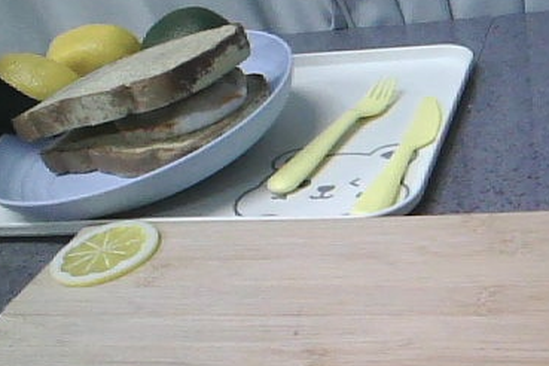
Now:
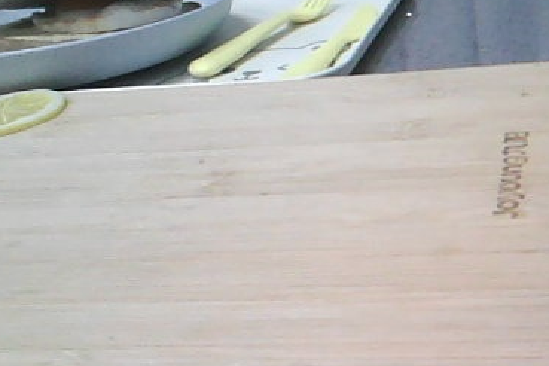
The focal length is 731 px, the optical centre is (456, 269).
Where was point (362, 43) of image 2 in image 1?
[431, 158]
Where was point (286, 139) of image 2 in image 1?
[371, 305]
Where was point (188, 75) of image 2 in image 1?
[266, 189]
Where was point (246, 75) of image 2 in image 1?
[321, 191]
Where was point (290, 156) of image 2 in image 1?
[377, 332]
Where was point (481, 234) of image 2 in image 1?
out of view
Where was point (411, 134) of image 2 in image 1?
[488, 307]
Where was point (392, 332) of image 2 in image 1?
out of view
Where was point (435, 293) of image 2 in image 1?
out of view
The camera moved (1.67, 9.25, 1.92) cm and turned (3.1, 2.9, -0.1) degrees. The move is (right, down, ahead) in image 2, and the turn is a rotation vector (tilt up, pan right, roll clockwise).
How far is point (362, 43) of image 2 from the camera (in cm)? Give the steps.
Match in image 1: (431, 158)
Lens distortion: small
Corrected for the turn = (431, 158) rotated by (-3.1, -2.9, 0.1) degrees = (394, 198)
Shift in y = 198 - 43 = 155 px
Pixels from centre = 198 - 269 = -71 px
Depth = (focal length · move down - pixels from centre · move ahead) / shift = (731 · 9.25 - (-71) · 1.92) / 155 = (6761.75 - (-136.32)) / 155 = 6898.07 / 155 = 44.5 cm
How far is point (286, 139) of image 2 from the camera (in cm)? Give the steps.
Match in image 1: (371, 305)
Lens distortion: small
Corrected for the turn = (371, 305) rotated by (-3.1, -2.9, 0.1) degrees = (333, 345)
Shift in y = 345 - 139 = 206 px
Pixels from centre = 345 - 269 = 76 px
Depth = (focal length · move down - pixels from centre · move ahead) / shift = (731 · 9.25 - 76 · 1.92) / 206 = (6761.75 - 145.92) / 206 = 6615.83 / 206 = 32.1 cm
